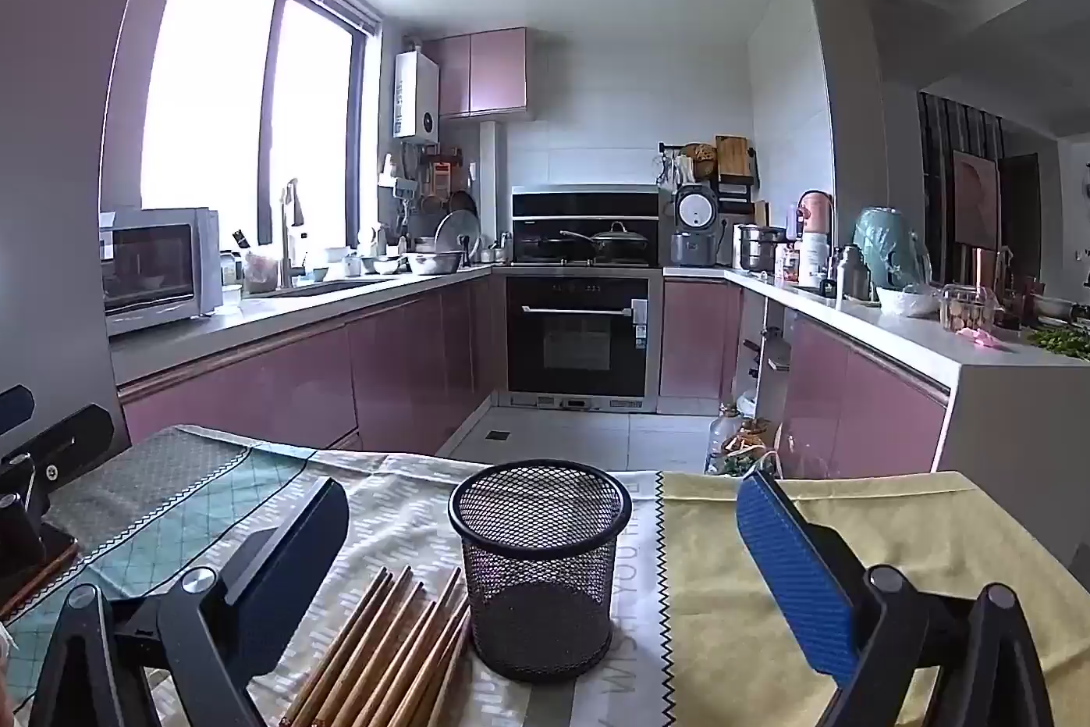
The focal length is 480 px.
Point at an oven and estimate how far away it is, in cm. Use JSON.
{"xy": [575, 339], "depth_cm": 253.6}
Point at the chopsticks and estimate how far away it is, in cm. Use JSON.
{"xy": [381, 667], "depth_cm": 21.1}
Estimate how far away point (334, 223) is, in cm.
229.4
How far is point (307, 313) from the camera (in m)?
1.038
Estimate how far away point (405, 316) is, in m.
1.620
